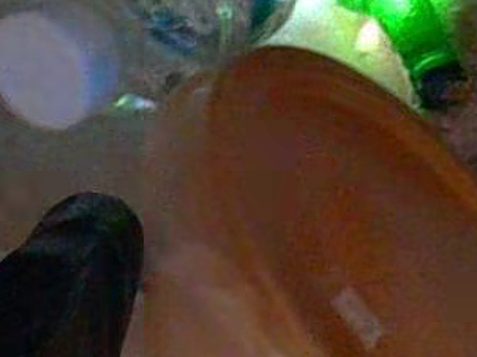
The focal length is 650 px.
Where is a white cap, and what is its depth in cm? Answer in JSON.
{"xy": [51, 52], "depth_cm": 15.8}
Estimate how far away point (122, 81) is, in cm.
17.7
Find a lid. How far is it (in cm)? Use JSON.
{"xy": [370, 176], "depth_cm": 18.9}
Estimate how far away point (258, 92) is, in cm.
16.2
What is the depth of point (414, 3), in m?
0.360
